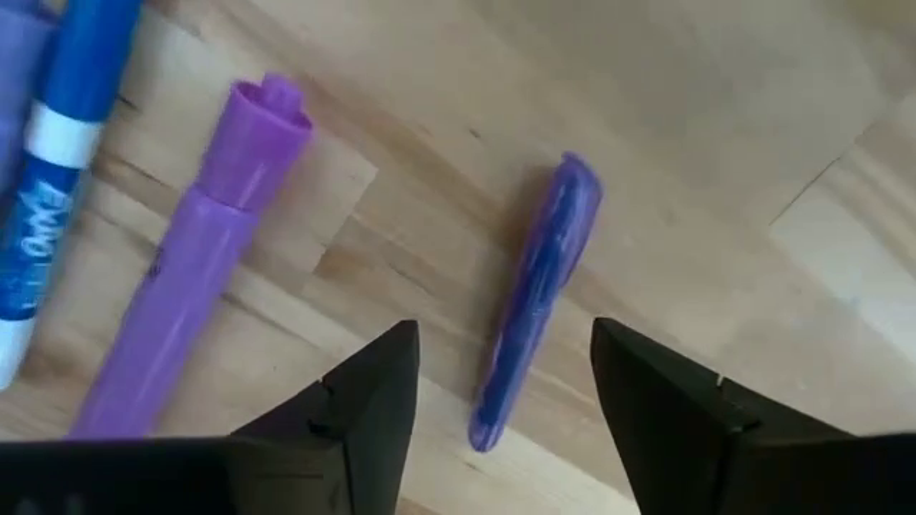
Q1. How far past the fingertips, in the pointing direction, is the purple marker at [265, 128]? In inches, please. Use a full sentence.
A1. Moving straight along its axis, the tool tip reaches the level of the purple marker at [265, 128] after 0.4 in.

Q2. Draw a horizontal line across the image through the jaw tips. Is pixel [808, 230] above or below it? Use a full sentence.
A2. Pixel [808, 230] appears above the jaw tips in the image.

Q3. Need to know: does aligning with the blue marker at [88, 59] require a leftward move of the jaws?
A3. yes

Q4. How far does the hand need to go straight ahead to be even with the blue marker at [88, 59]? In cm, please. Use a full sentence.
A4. Only counting the approach direction, the blue marker at [88, 59] is forward of the fingertip plane by 1.1 cm.

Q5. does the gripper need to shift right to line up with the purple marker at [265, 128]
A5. no

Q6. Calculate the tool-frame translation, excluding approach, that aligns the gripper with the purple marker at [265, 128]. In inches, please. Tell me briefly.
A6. You'd move 2.2 in left and 1.8 in up.

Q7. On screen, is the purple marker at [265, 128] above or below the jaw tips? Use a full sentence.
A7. The purple marker at [265, 128] appears above the jaw tips in the picture.

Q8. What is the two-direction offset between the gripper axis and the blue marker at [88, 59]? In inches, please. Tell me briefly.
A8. Shift 3.6 in left and 2.4 in up.

